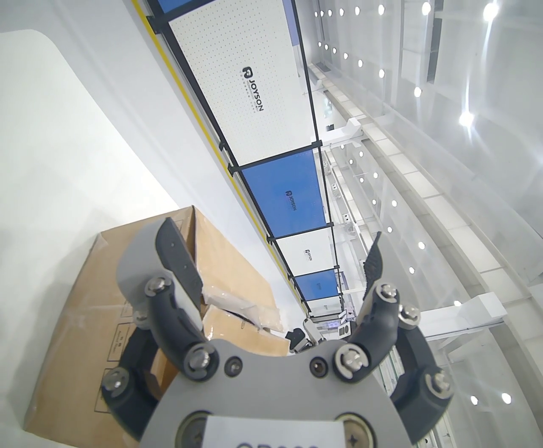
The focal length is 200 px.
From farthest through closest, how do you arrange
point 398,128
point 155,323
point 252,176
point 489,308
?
point 398,128
point 489,308
point 252,176
point 155,323

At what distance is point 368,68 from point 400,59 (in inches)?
58.54

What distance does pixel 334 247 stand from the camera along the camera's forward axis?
384.2 cm

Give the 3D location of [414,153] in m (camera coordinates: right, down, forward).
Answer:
(3.763, -1.937, 5.444)

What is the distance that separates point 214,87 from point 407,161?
574.1 centimetres

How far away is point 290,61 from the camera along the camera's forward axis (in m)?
1.793

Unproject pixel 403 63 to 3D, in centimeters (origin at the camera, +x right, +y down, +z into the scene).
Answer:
(319.2, -406.4, 482.7)

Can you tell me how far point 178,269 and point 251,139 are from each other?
2.431 m

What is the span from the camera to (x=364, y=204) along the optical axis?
22.713 ft

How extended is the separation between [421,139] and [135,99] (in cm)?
635.0

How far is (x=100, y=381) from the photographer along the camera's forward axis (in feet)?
0.521

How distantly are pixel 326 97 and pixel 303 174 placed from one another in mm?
6096

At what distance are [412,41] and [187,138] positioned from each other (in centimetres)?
587.5

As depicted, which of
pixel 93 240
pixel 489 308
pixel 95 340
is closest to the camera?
pixel 95 340

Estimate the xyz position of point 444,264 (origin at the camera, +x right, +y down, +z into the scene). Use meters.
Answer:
(4.114, 0.987, 4.826)

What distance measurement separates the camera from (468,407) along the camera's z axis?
12.799 feet

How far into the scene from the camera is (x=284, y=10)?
153.3 centimetres

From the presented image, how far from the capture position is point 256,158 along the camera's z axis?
2.472 m

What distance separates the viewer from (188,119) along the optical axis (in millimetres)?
1827

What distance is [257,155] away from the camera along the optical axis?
244.8 cm

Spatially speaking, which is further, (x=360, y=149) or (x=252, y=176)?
(x=360, y=149)

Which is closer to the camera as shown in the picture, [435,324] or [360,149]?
[435,324]

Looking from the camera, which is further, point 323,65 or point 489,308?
point 323,65
